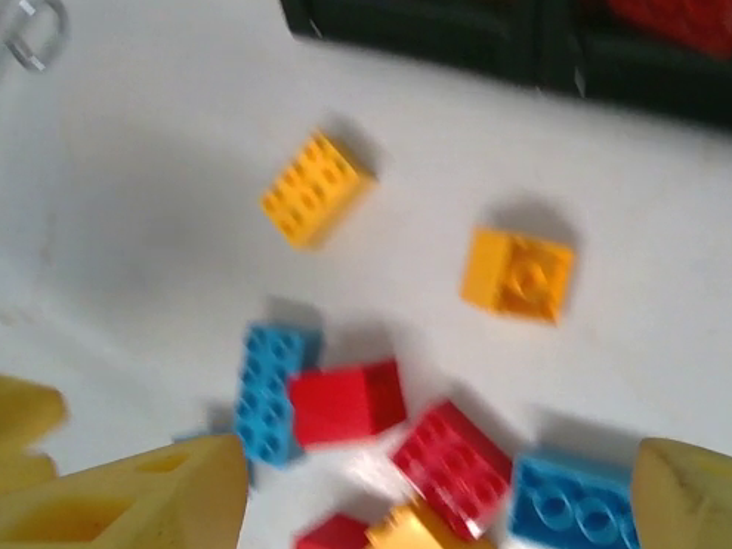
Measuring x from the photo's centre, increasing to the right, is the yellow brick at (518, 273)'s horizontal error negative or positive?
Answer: positive
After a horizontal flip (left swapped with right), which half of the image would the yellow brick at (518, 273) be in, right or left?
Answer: left
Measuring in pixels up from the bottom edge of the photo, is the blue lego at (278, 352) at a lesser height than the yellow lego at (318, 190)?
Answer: yes
